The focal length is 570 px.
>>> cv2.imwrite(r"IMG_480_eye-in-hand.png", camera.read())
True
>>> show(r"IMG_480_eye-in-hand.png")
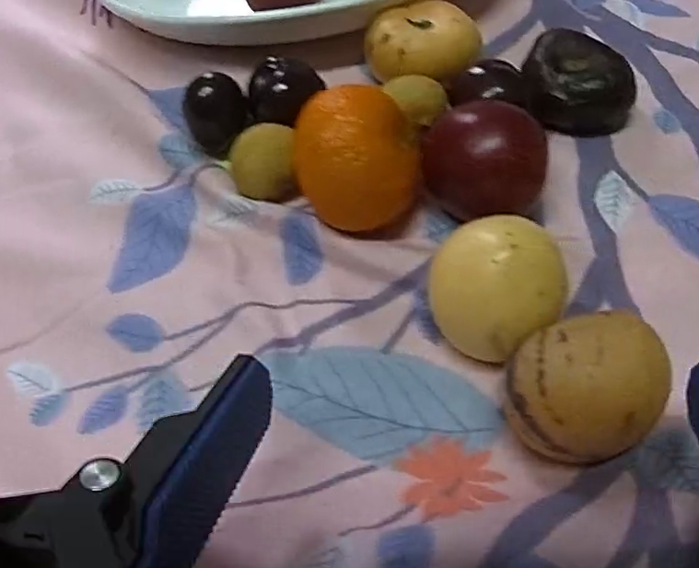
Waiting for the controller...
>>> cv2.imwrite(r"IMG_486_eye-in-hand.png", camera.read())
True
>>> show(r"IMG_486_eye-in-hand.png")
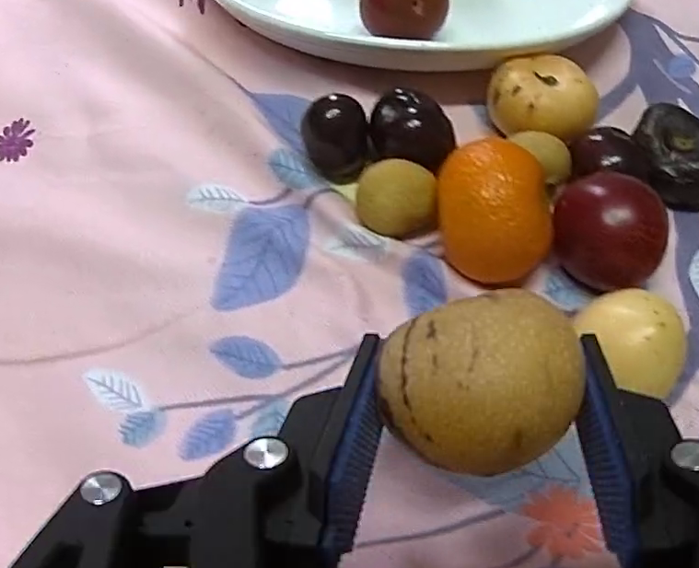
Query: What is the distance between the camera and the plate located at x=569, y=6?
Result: 0.268 m.
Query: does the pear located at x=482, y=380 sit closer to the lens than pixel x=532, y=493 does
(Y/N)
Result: Y.
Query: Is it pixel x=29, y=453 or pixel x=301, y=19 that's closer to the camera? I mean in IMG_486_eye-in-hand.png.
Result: Pixel x=29, y=453.
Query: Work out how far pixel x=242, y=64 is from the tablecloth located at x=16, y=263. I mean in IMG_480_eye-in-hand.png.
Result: 0.130 m.
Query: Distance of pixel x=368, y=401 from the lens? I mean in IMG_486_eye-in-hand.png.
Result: 0.103 m.
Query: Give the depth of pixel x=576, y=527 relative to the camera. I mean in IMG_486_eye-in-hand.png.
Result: 0.138 m.
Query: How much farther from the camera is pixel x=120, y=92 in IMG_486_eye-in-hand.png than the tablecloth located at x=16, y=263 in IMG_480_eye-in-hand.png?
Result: 0.043 m.
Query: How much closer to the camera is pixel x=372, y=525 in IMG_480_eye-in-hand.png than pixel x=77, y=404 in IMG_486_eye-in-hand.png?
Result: 0.033 m.
